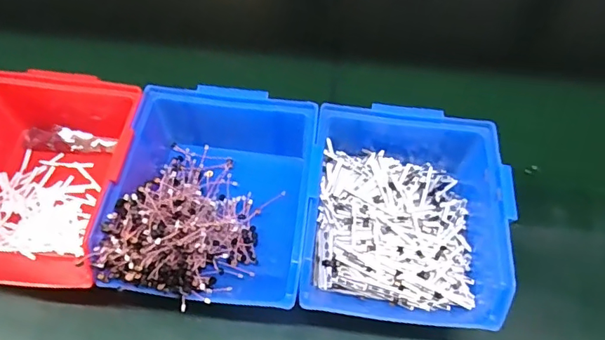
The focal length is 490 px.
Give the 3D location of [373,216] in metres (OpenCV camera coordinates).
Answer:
(0.049, 0.033, 0.340)

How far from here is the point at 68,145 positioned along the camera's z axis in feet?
1.234

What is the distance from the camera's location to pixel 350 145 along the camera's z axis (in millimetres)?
378

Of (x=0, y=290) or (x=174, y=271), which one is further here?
(x=0, y=290)

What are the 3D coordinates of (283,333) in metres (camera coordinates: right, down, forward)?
(-0.012, 0.108, 0.322)

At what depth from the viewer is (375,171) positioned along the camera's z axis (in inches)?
13.86

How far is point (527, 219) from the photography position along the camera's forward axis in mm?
381

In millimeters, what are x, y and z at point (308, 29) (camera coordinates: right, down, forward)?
(14, -320, 1109)

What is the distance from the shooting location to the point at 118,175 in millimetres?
301

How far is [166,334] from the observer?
1.053 ft

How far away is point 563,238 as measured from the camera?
37.0 cm

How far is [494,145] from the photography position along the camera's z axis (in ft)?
1.080

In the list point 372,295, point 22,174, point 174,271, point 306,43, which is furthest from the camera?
point 306,43

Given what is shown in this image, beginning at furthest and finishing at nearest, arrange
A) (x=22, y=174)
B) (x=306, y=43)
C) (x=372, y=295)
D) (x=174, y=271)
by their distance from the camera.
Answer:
(x=306, y=43) → (x=22, y=174) → (x=372, y=295) → (x=174, y=271)

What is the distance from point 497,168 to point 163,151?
9.55 inches

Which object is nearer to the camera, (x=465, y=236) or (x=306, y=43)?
(x=465, y=236)

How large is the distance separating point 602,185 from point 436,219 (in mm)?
160

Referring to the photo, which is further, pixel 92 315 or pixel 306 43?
pixel 306 43

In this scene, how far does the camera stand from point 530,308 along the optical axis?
34.4 centimetres

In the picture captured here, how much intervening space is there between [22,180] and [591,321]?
0.416 metres

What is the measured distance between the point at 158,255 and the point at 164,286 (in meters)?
0.019

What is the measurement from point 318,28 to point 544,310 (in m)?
0.885

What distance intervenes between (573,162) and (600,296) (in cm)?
12.5
